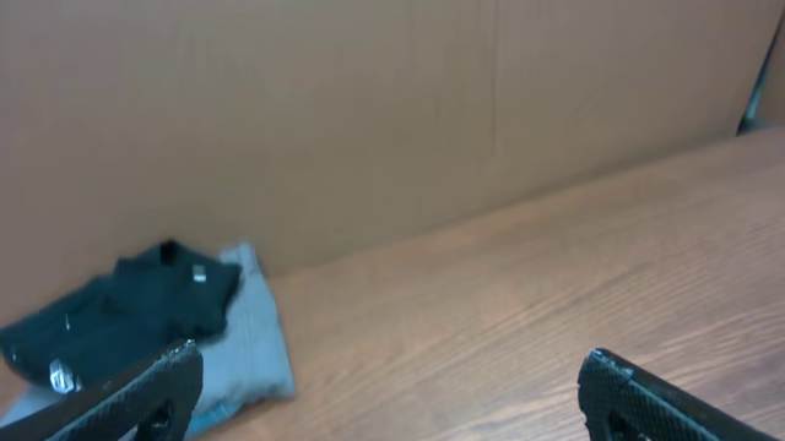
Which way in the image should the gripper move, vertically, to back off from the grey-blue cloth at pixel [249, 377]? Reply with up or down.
Up
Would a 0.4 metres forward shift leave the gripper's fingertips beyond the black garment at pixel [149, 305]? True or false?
True
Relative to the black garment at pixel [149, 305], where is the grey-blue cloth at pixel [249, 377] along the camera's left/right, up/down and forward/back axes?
Right by 0.122 metres, down by 0.070 metres, back by 0.026 metres
